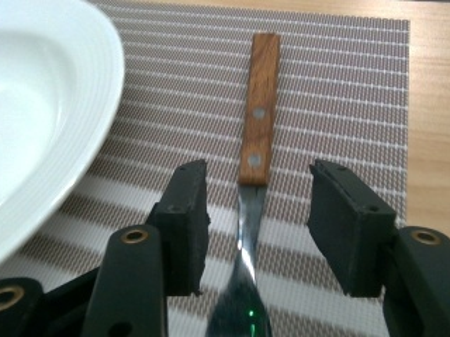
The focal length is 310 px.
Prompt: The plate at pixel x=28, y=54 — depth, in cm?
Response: The plate at pixel x=28, y=54 sits about 18.6 cm away.

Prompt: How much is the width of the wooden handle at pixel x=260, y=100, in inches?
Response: I'd say 0.5 in.

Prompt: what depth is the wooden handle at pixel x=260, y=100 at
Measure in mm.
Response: I'd estimate 154 mm.

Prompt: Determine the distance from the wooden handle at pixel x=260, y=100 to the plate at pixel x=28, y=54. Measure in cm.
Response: Roughly 14.7 cm.

